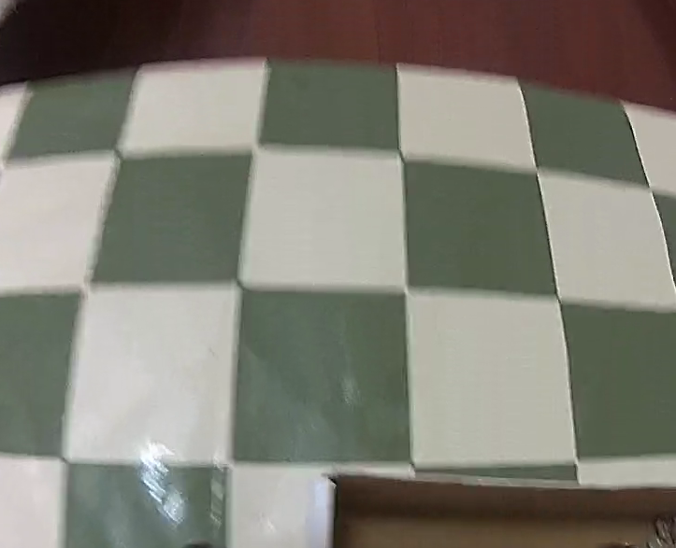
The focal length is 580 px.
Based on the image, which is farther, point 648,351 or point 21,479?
point 648,351

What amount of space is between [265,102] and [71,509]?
22.9 centimetres

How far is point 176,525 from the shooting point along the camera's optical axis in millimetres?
208

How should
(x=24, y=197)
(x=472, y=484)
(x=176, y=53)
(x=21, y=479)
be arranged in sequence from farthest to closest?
(x=176, y=53)
(x=24, y=197)
(x=21, y=479)
(x=472, y=484)

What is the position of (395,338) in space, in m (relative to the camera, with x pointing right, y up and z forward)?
(0.025, -0.028, 0.251)

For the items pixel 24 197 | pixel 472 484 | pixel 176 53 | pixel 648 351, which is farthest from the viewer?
pixel 176 53

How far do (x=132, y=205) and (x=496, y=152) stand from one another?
0.635ft

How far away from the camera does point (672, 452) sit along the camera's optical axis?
23.3cm

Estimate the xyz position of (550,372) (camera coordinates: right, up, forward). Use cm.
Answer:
(9.8, -4.4, 24.8)

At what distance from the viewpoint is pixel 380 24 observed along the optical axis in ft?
3.384

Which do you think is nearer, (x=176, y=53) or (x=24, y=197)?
(x=24, y=197)

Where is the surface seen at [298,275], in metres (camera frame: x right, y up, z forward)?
(-0.018, -0.001, 0.263)

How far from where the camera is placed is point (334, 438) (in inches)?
9.02

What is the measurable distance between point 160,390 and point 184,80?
7.28 inches

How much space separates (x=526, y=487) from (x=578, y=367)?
111 millimetres

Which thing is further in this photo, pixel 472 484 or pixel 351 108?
pixel 351 108

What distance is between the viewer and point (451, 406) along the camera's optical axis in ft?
0.782

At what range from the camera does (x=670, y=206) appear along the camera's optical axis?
0.304m

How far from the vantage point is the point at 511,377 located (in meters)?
0.246

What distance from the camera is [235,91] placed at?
1.034 feet

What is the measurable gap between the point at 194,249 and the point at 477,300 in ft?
0.441

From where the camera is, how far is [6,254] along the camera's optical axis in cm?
26.1

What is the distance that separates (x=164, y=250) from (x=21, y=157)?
4.69 inches
